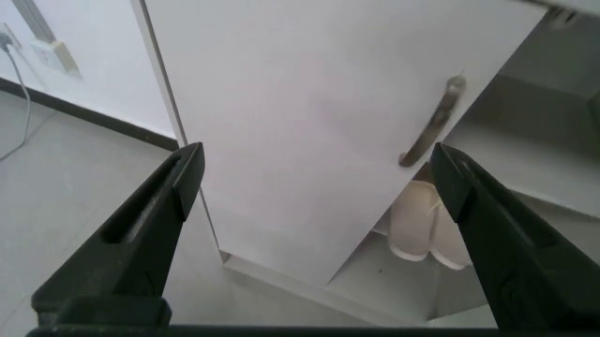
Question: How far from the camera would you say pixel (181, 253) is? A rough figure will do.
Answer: 76 centimeters

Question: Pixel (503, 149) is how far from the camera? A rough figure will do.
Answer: 37 centimeters

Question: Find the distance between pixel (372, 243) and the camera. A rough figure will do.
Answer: 69 centimeters

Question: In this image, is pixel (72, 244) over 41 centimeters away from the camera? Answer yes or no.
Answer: Yes

